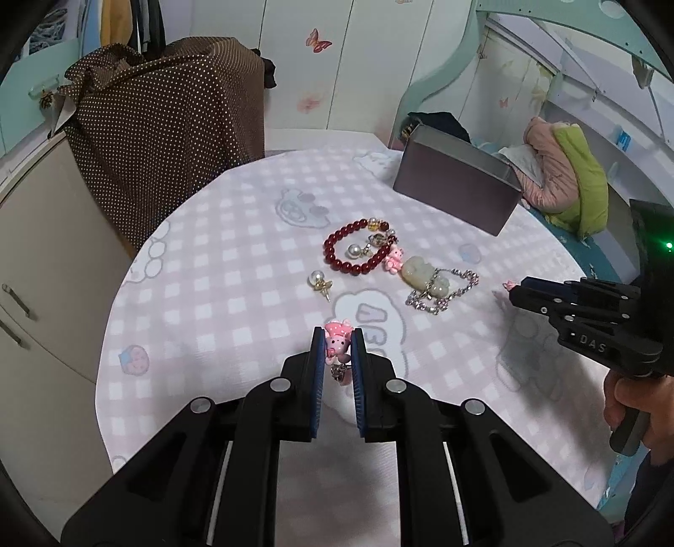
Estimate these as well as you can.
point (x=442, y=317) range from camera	184 mm
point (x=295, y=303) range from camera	176 mm
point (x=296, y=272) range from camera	193 mm
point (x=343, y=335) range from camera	126 mm
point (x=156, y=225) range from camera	633 mm
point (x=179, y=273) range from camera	174 mm
